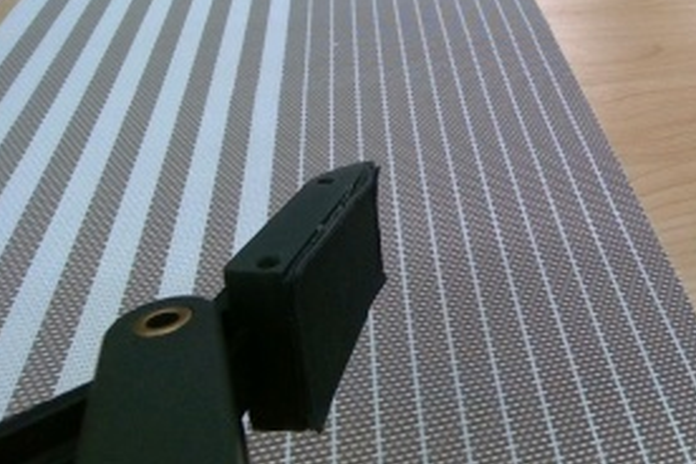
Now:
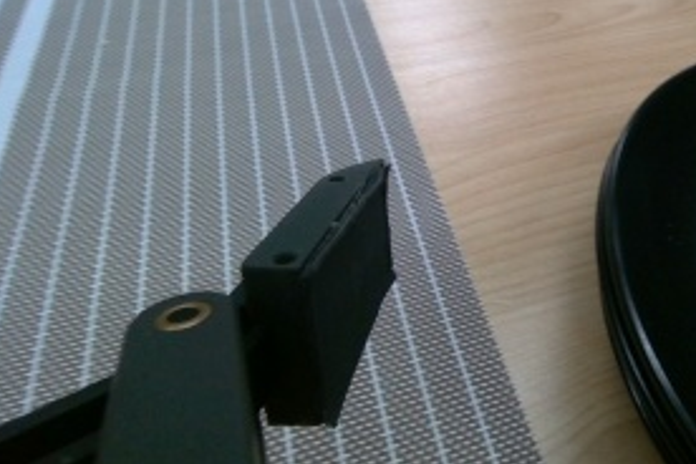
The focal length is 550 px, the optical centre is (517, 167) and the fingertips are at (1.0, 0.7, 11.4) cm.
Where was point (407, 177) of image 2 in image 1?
[609, 183]
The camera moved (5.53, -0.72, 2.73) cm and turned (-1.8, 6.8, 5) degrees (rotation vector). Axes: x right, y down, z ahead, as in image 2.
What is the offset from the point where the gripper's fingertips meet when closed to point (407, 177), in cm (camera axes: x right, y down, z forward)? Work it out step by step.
In image 1: (609, 183)
Lens distortion: small
Corrected for the turn = (609, 183) rotated by (1.8, -6.8, -5) degrees = (543, 160)
Disparity in x = 543 − 407 = 136 px
Pixels from centre = 543 − 517 = 26 px
Depth = (focal length × move right − pixels from centre × move ahead) ÷ disparity = (550 × 5.53 − 26 × 2.73) ÷ 136 = (3041.5 − 70.98) ÷ 136 = 2970.52 ÷ 136 = 21.8 cm
Right of the camera = (x − centre x) × depth ÷ focal length = (407 − 517) × 21.8 ÷ 550 = -4.4 cm
Down from the camera = (y − centre y) × depth ÷ focal length = (177 − 167) × 21.8 ÷ 550 = 0.4 cm
From the fingertips = (right, down, depth) − fingertips = (-4.4, 0.4, 21.8) − (1.0, 0.7, 11.4) = (-5.4, -0.3, 10.4) cm
Between the fingers? no
